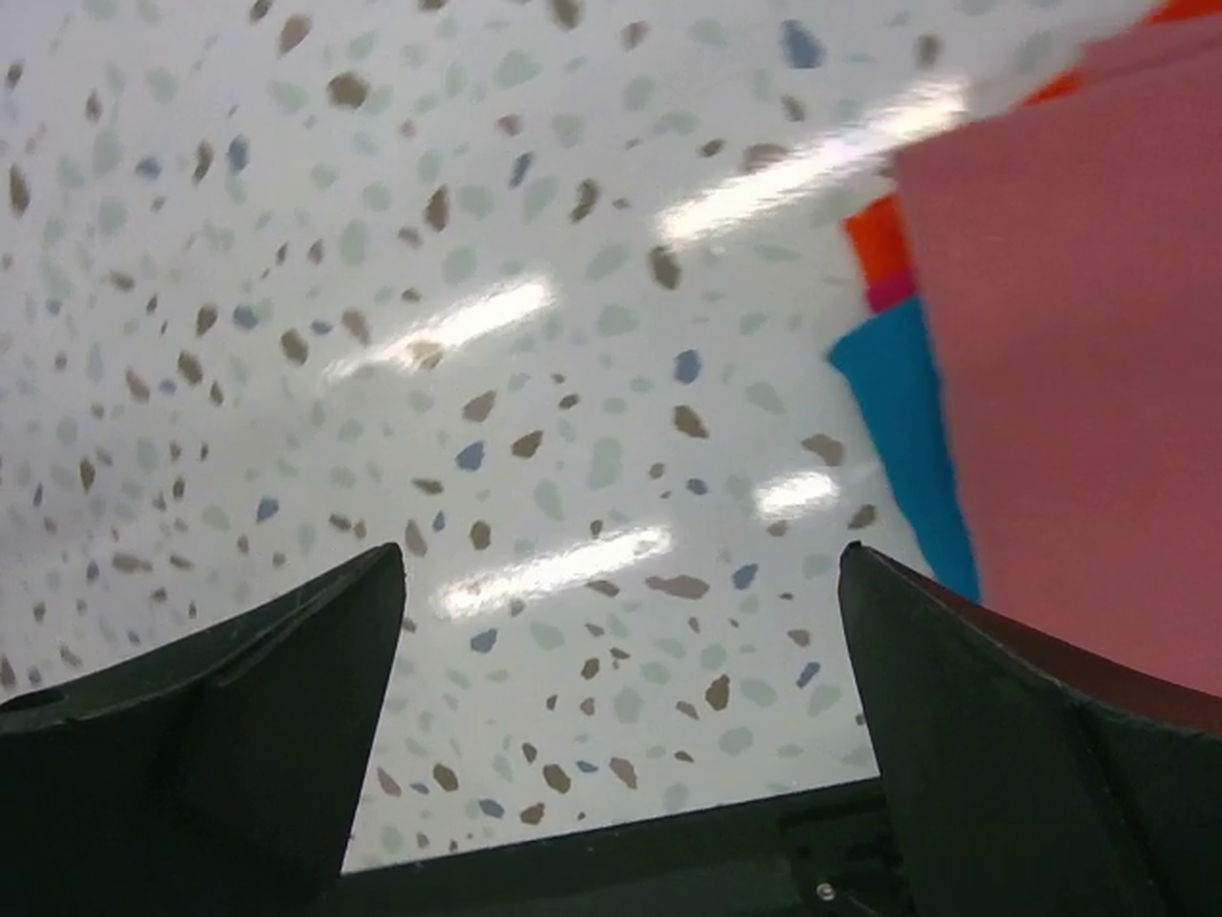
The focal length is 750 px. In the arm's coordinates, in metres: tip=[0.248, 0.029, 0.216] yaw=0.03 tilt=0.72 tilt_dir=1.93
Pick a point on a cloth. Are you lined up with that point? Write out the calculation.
Cloth: at (898, 386)
Spot straight below the gripper: (749, 419)
Gap right in the picture ≈ 0.060 m
Gap up in the picture ≈ 0.022 m
Picture right, in the arm's axes = (cos(yaw), sin(yaw)) = (cos(0.03), sin(0.03)) = (1.000, 0.030)
Picture up, in the arm's axes = (-sin(yaw), cos(yaw)) = (-0.030, 1.000)
Move = gap right × picture right + gap up × picture up = 0.060 × (1.000, 0.030) + 0.022 × (-0.030, 1.000) = (0.059, 0.024) m
Target = tip + move = (0.248, 0.029) + (0.059, 0.024) = (0.307, 0.053) m
Distance to move = √(0.059² + 0.024²) = 0.064 m
Lined up (within 0.02 m)? 0.064 ≥ 0.02, so no
